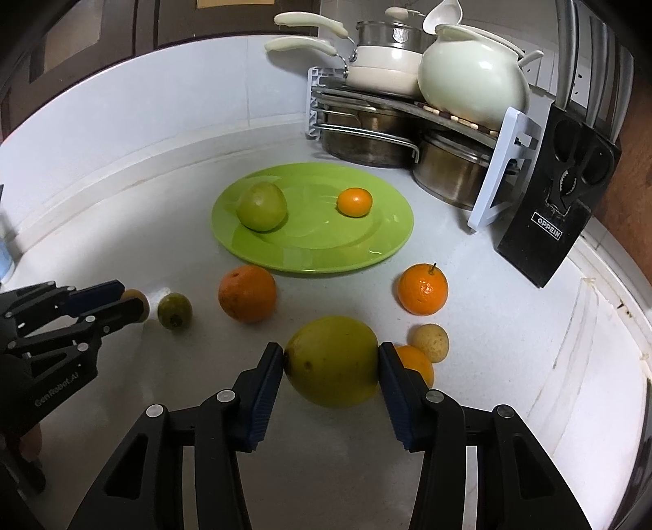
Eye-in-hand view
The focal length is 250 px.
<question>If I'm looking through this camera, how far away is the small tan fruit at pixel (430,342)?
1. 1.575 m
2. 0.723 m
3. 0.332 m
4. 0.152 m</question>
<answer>4. 0.152 m</answer>
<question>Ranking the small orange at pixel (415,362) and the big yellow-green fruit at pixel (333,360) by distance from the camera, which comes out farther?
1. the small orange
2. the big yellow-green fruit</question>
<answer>1. the small orange</answer>
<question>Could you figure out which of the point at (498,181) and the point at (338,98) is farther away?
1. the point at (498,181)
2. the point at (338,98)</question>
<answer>2. the point at (338,98)</answer>
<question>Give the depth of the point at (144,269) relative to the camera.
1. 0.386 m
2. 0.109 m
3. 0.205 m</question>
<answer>3. 0.205 m</answer>
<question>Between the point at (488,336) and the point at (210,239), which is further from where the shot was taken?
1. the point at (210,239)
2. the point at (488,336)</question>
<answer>1. the point at (210,239)</answer>
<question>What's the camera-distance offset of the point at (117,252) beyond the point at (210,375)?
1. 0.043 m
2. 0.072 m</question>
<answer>2. 0.072 m</answer>
